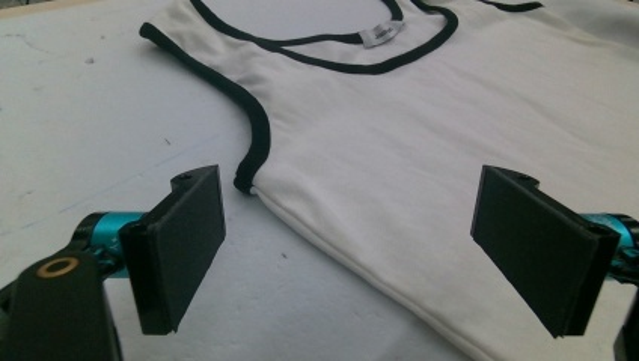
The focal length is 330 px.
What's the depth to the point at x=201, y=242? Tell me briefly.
Maybe 8.2cm.

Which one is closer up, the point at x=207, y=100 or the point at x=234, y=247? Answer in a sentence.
The point at x=234, y=247 is nearer.

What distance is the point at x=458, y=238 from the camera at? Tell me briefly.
14.1cm or so.

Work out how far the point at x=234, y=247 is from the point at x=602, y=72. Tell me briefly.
roughly 31.2cm

